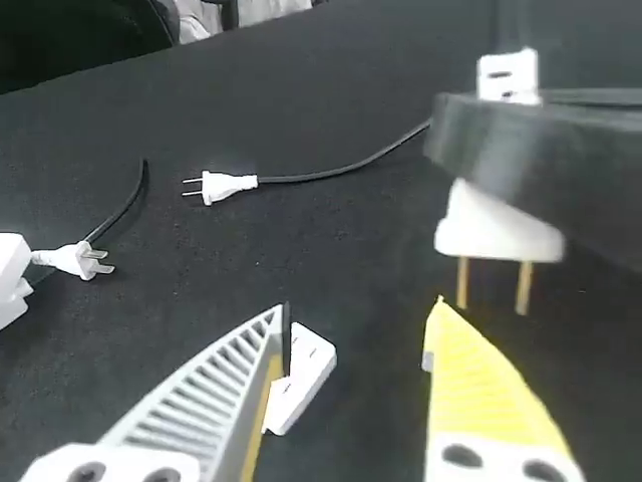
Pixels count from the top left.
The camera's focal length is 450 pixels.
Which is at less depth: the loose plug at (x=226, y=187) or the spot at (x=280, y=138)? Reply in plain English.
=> The nearer to the camera, of the loose plug at (x=226, y=187) and the spot at (x=280, y=138), is the loose plug at (x=226, y=187).
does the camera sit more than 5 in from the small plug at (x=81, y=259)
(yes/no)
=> Yes
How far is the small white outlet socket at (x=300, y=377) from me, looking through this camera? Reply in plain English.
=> The distance between the lens and the small white outlet socket at (x=300, y=377) is 8.0 in.
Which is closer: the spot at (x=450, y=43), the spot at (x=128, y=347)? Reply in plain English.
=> Of the spot at (x=450, y=43) and the spot at (x=128, y=347), the shallower in depth is the spot at (x=128, y=347).
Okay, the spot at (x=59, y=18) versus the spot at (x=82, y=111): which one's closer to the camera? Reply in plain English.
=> The spot at (x=59, y=18) and the spot at (x=82, y=111) differ in depth, and the closer of them is the spot at (x=82, y=111).
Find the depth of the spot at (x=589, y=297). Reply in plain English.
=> The camera sees the spot at (x=589, y=297) at a depth of 10.0 in.
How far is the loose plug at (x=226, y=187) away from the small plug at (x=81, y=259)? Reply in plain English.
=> The distance from the loose plug at (x=226, y=187) to the small plug at (x=81, y=259) is 3.7 in.
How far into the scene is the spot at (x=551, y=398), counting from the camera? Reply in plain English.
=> Measured from the camera, the spot at (x=551, y=398) is 8.7 in away.
